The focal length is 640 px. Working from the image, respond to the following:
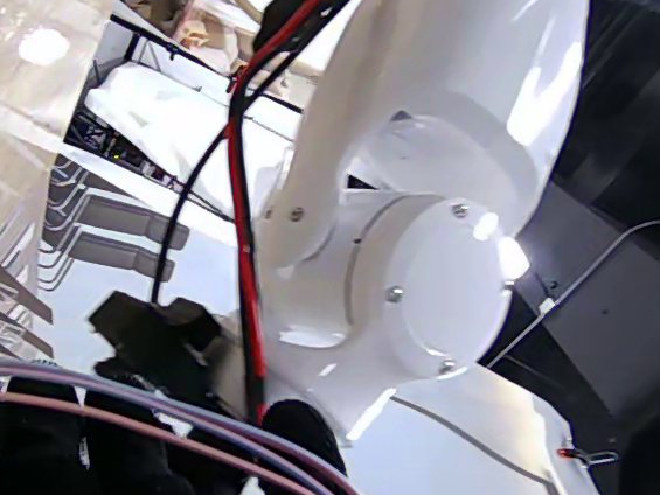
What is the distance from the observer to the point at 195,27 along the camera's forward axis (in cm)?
256.3

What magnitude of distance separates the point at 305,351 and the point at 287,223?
54 millimetres

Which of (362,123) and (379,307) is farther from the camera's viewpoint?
(362,123)

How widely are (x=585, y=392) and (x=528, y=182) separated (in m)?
3.48

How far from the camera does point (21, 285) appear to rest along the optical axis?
98.3 centimetres

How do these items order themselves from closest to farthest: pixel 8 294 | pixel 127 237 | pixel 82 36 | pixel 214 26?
1. pixel 82 36
2. pixel 8 294
3. pixel 127 237
4. pixel 214 26

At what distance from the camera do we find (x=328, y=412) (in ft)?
0.84

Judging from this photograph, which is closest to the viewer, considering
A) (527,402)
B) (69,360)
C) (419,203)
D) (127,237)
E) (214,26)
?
(419,203)

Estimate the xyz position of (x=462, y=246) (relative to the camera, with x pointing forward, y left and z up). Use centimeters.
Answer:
(27.2, -4.9, 0.0)

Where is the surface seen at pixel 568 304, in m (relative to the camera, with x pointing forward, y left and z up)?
(3.802, -1.210, -0.304)

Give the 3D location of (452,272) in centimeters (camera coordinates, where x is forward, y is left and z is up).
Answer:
(27.0, -4.5, -1.0)

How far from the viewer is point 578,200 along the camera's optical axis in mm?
4109

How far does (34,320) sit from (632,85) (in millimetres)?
4176

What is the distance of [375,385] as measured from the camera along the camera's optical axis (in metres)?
0.27

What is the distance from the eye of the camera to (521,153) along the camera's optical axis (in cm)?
28.5

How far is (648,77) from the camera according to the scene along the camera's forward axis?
4.25 meters

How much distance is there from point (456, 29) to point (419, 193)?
6.7 cm

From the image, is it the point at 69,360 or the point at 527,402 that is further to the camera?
the point at 527,402

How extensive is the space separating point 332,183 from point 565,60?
11.0 cm

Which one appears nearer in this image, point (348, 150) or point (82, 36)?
point (348, 150)

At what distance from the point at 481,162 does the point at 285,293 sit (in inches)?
3.78

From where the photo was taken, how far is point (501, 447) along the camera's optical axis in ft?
4.50

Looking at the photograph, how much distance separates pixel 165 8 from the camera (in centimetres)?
255.9
